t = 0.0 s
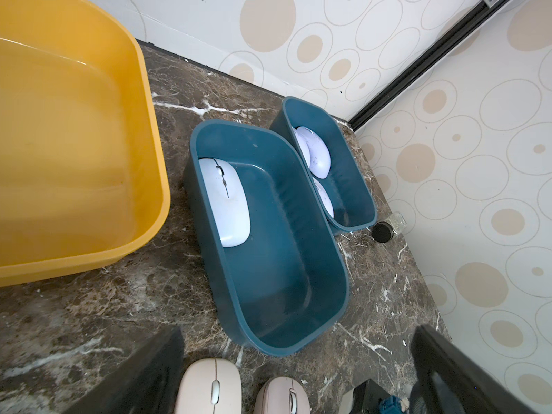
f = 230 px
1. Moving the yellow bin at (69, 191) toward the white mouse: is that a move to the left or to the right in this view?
right
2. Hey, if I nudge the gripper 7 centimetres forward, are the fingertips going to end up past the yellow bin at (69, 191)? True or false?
false
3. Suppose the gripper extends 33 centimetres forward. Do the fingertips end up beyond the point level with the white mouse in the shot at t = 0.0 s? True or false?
true
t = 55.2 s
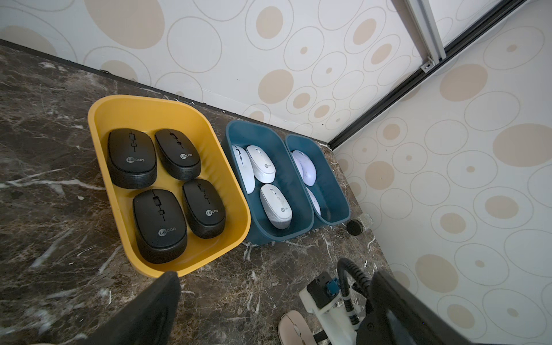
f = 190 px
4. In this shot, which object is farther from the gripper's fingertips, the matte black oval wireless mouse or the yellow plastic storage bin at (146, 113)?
the yellow plastic storage bin
